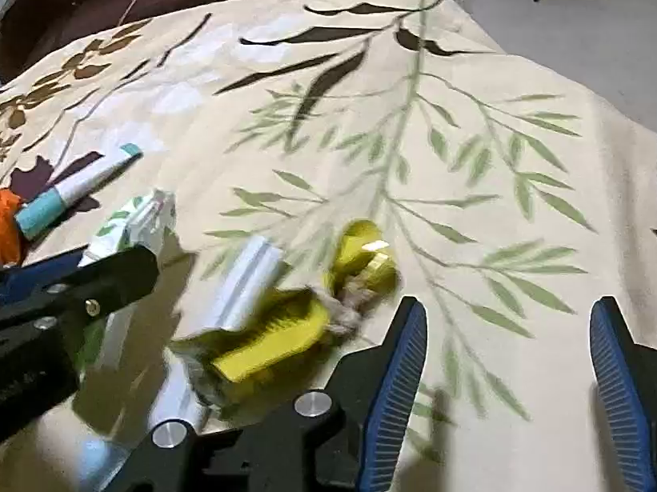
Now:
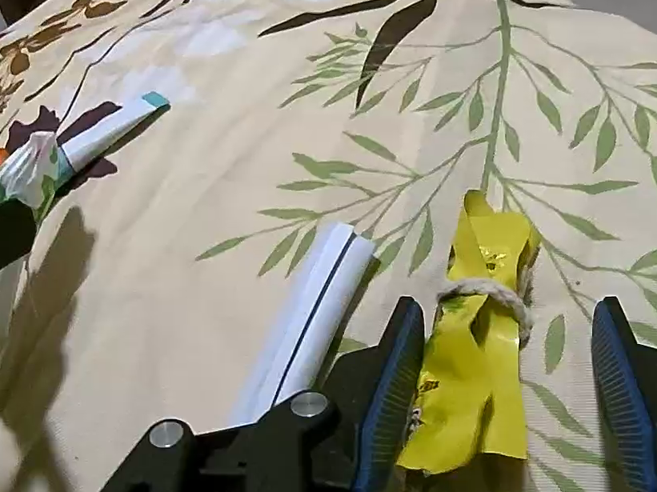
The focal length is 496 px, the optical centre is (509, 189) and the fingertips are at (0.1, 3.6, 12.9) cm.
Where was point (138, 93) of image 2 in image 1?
[117, 144]
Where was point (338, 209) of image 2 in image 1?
[263, 229]
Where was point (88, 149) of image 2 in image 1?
[76, 189]
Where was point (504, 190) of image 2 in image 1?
[389, 208]
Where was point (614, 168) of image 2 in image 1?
[483, 185]
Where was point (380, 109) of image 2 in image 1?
[303, 150]
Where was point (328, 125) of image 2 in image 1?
[262, 164]
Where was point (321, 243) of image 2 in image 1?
[244, 252]
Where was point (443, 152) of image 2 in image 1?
[347, 181]
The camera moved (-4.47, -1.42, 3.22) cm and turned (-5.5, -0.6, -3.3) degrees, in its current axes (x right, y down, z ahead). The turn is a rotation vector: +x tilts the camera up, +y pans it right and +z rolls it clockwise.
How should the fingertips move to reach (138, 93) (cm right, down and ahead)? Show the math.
In image 1: (117, 144)
Lens distortion: too large to triangulate
Depth: about 19.5 cm
Right of the camera: about -18.8 cm
Down from the camera: about -4.9 cm
From the fingertips = (right, down, depth) - fingertips = (-18.8, -4.9, 19.5) - (0.1, 3.6, 12.9) = (-18.9, -8.5, 6.6) cm
Between the fingers? no
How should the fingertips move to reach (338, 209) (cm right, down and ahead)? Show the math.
In image 1: (263, 229)
Lens distortion: too large to triangulate
Depth: about 15.9 cm
Right of the camera: about -5.8 cm
Down from the camera: about 0.7 cm
From the fingertips = (right, down, depth) - fingertips = (-5.8, 0.7, 15.9) - (0.1, 3.6, 12.9) = (-5.9, -2.9, 3.0) cm
Between the fingers? no
